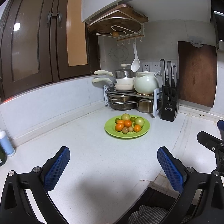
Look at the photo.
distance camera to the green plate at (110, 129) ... 49.4cm.
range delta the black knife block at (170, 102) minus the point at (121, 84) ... -18.0cm.
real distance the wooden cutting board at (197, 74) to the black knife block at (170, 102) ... 27.3cm.
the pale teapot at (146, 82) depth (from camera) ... 54.7cm.
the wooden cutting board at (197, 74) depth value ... 45.1cm.
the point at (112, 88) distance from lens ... 79.3cm.
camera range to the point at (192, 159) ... 26.7cm.
